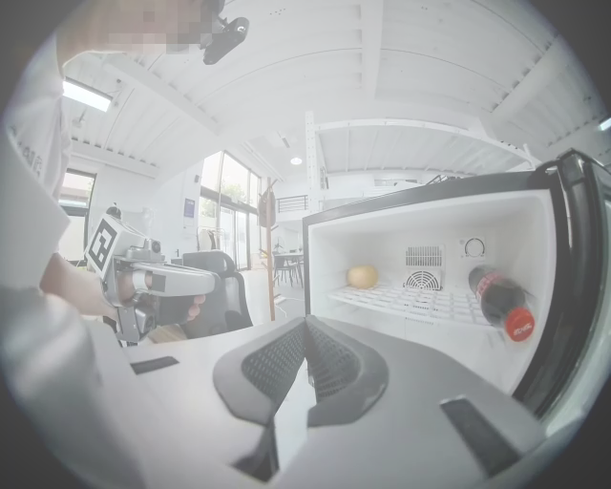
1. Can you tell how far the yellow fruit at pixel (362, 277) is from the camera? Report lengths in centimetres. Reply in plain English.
From where the picture was taken, the yellow fruit at pixel (362, 277) is about 31.9cm away.
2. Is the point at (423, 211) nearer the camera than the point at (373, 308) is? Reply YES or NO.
YES.
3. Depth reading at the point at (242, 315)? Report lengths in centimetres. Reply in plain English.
The distance between the lens and the point at (242, 315) is 85.8cm.
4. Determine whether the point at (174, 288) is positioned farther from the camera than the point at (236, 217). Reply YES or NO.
NO.
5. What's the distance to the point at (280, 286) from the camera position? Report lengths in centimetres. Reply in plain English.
Measured from the camera, the point at (280, 286) is 324.9cm away.
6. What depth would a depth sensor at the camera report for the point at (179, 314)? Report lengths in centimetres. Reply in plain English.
Looking through the camera, the point at (179, 314) is about 14.5cm away.
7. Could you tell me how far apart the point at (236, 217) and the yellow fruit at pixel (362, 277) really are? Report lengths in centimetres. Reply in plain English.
The actual distance between the point at (236, 217) and the yellow fruit at pixel (362, 277) is close to 527.5cm.
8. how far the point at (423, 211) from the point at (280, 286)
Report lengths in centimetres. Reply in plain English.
The distance from the point at (423, 211) to the point at (280, 286) is 334.2cm.
